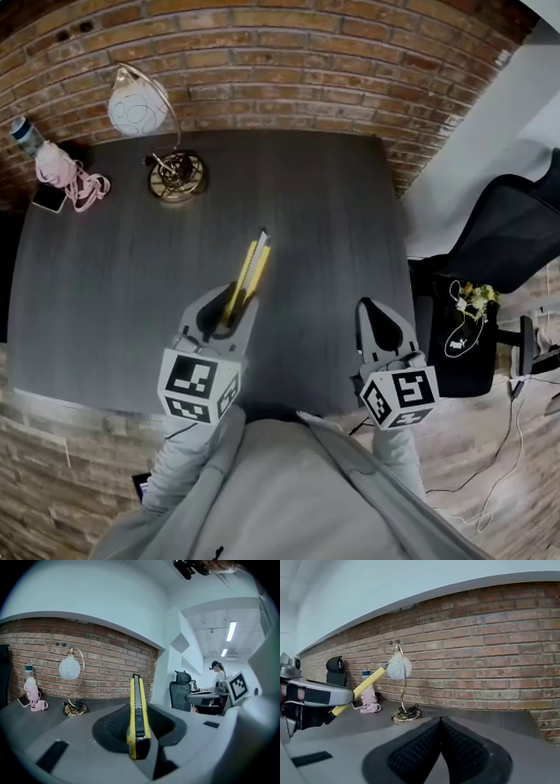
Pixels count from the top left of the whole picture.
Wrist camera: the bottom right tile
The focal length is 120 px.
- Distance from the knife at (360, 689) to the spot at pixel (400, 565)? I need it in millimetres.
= 806
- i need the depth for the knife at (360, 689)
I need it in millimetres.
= 220
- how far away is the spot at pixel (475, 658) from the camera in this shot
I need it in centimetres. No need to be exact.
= 61
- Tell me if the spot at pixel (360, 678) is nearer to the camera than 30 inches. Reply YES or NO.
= NO.
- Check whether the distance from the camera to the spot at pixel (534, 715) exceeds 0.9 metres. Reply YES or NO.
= NO.
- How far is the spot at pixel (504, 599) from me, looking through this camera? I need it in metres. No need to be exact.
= 0.47
